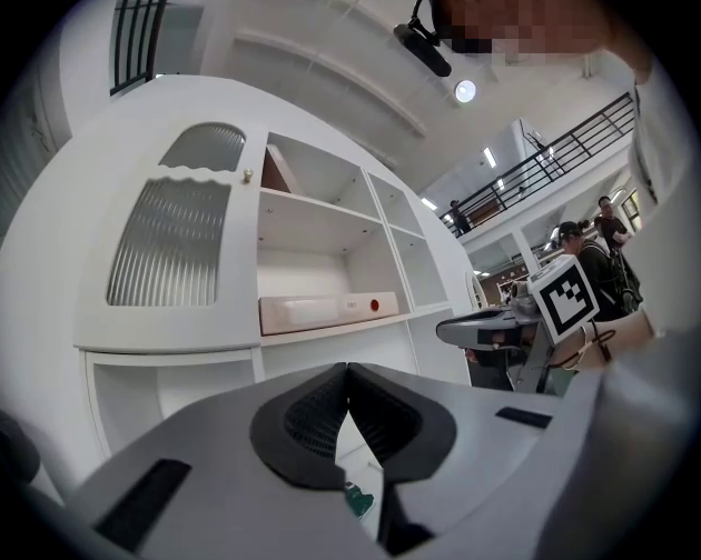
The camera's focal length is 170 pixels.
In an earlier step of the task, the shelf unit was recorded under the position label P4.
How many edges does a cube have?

A cube has twelve edges.

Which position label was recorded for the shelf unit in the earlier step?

The shelf unit was recorded under the position label P4.

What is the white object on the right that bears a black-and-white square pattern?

A cube with a fiducial marker

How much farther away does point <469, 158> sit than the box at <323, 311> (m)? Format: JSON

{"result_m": 3.356}

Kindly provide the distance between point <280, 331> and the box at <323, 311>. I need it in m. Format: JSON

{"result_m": 0.079}

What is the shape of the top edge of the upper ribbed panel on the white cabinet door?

Curved, like an arch

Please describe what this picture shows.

A wide-angle view from a gripper shows its dark jaws in front of a white cabinet with open shelves and a ribbed-panel door, while people and a railed upper level are visible in the background.

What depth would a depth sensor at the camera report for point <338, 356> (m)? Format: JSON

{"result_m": 0.507}

